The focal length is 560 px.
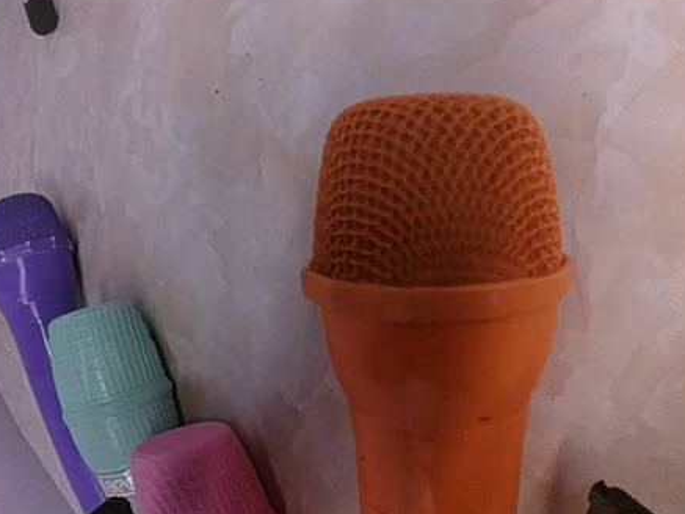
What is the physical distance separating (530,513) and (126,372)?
0.141 m

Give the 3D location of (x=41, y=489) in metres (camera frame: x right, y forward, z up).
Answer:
(-0.250, 0.386, -0.192)

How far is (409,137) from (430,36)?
54mm

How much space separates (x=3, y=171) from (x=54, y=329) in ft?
0.686

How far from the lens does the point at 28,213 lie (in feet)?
0.758

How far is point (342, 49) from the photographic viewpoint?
0.141m

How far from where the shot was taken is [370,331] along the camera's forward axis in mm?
83

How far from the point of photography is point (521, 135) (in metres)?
0.084

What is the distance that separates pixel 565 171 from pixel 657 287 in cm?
3.1

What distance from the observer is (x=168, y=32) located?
0.624ft

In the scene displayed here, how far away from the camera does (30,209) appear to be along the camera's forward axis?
23.3 cm

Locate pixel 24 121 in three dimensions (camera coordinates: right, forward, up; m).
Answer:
(-0.196, 0.296, 0.083)

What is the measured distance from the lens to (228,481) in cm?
15.8

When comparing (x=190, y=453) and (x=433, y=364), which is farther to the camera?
(x=190, y=453)

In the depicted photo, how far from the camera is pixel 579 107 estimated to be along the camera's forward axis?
10.5cm

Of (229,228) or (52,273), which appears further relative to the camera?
(52,273)

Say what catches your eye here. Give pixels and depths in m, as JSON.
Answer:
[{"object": "orange microphone", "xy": [438, 348], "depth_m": 0.080}, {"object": "purple microphone", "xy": [27, 270], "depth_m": 0.223}, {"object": "green microphone", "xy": [113, 380], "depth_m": 0.182}]

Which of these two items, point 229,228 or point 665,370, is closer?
point 665,370
